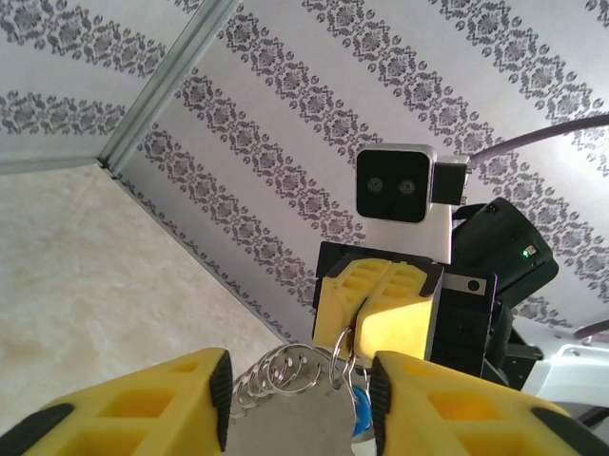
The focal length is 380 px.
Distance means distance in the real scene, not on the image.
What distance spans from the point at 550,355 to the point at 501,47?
19.50 inches

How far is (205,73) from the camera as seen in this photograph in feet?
2.238

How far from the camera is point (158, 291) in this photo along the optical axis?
550mm

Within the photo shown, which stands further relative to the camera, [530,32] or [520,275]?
[530,32]

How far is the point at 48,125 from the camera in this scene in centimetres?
55.9

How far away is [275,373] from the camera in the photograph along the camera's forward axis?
0.148m

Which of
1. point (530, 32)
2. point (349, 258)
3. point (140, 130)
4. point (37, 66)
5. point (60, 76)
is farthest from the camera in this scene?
point (140, 130)

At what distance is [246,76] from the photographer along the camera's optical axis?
0.669 metres

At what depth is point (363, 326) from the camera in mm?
145

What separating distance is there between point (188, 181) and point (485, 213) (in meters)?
0.585

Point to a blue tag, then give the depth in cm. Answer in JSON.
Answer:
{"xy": [359, 414], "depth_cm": 14.9}

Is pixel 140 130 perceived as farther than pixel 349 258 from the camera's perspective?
Yes

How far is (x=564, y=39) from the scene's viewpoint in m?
0.562

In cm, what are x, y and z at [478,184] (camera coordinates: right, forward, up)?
(30.9, 63.9, 8.0)

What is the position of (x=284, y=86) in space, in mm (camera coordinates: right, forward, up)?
(-23, 660, 255)

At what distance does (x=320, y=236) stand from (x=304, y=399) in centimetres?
57.4

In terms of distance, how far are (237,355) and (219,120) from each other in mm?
421

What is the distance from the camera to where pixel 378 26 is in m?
0.608
